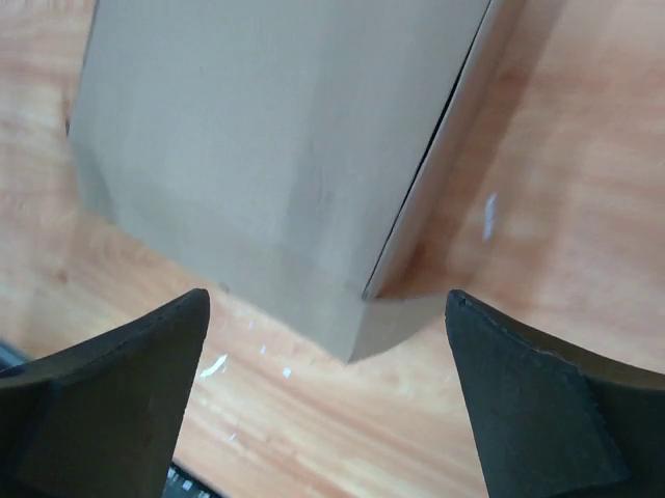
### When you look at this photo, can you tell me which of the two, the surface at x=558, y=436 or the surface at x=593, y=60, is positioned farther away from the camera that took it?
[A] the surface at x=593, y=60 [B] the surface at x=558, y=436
A

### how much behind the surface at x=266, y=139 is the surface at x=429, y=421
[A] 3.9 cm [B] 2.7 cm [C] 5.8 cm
A

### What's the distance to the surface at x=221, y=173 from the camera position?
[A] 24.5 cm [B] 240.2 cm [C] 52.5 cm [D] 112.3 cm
A

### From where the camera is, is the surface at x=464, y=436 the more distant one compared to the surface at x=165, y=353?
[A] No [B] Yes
B

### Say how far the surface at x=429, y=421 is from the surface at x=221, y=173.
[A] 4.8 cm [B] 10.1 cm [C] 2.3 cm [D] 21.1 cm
D

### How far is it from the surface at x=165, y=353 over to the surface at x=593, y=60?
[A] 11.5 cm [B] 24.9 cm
B

